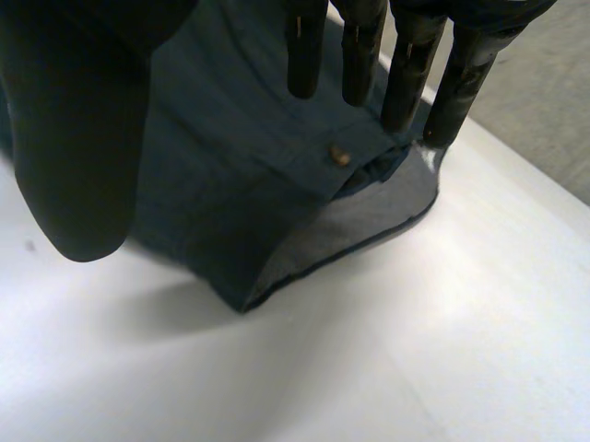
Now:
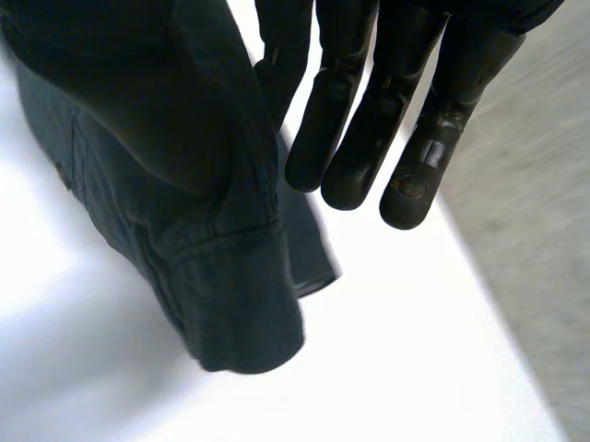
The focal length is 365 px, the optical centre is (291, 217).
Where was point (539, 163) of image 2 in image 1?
out of view
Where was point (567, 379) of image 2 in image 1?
out of view
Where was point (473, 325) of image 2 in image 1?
out of view
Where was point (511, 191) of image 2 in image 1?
out of view
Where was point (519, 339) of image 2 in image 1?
out of view
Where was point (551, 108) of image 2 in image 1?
out of view
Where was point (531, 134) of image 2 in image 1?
out of view
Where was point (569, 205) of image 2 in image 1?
out of view
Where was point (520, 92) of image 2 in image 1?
out of view
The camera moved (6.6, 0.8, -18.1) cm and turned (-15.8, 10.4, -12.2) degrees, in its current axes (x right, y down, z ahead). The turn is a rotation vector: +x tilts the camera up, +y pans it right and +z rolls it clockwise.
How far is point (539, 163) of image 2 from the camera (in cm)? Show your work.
Same point in image 1: out of view, so can't triangulate
Depth ≈ 63.6 cm
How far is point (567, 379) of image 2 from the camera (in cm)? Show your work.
Same point in image 1: out of view, so can't triangulate
Depth ≈ 64.2 cm
